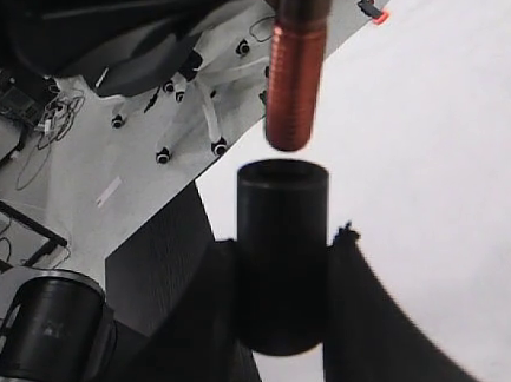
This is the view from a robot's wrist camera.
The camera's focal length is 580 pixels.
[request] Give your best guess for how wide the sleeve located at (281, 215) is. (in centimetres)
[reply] 1.7
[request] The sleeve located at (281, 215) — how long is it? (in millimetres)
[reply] 36
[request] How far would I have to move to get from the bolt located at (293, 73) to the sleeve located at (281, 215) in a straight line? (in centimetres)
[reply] 2.8
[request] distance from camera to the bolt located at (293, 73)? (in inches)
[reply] 4.5
